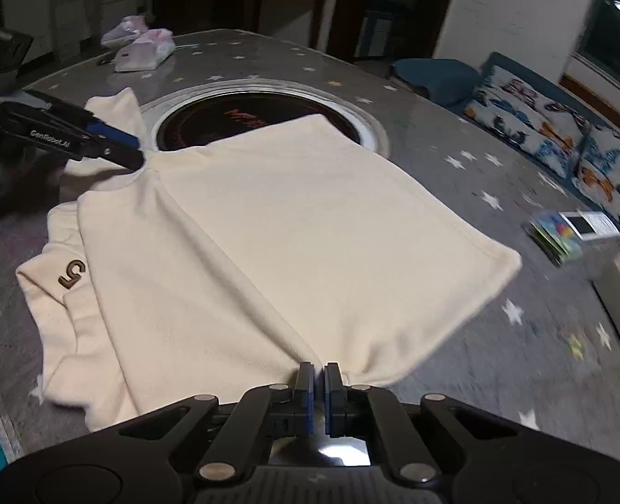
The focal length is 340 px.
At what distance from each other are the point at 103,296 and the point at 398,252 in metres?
0.21

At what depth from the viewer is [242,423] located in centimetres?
7.5

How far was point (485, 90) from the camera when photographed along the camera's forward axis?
1.51m

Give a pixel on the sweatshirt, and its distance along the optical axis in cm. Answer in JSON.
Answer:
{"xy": [280, 228], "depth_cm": 25.8}

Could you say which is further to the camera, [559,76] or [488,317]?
[559,76]

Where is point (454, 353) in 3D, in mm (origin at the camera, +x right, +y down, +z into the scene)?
(97, 66, 207)

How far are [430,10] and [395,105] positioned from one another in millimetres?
3450

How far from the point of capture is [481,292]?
23.3 cm

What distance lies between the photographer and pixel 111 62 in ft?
1.83

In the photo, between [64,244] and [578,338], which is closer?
[64,244]

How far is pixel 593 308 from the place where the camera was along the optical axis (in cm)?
26.3

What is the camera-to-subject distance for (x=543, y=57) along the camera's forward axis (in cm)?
140.0

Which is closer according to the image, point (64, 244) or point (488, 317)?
point (64, 244)

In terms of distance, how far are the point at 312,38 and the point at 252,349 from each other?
2.83 meters

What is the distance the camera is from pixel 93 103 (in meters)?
0.38

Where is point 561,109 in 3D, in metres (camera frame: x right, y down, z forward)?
(1.300, -0.794, 1.321)

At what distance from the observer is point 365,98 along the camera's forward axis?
1.620ft

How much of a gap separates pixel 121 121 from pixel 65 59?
13.609 ft
